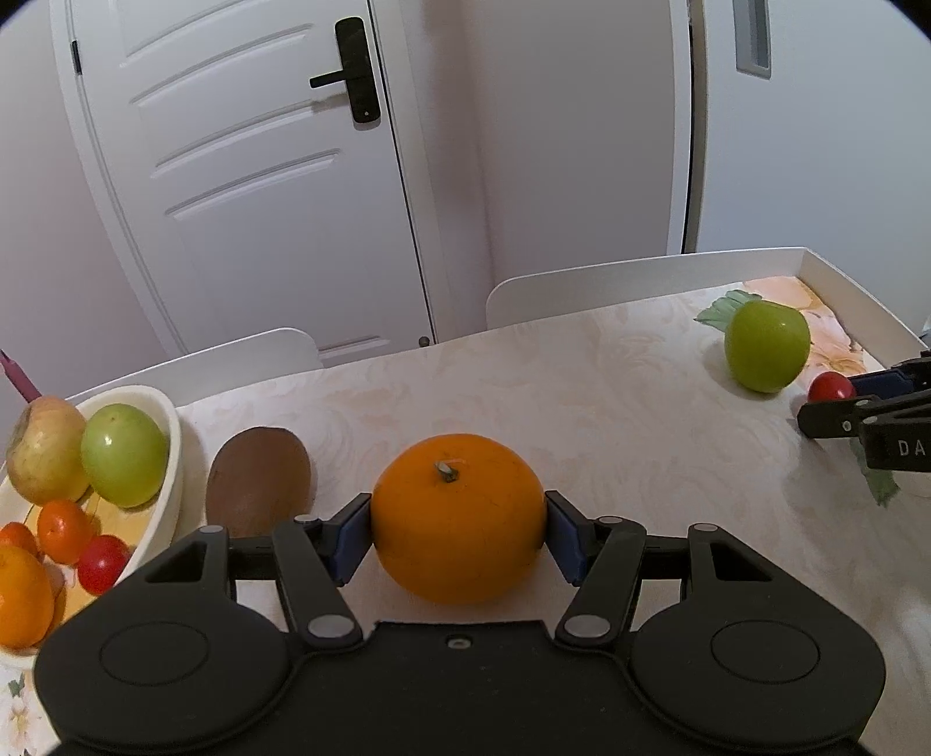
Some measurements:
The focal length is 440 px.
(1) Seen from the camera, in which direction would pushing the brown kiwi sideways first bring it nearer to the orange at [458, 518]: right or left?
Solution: right
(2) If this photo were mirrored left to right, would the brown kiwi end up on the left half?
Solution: no
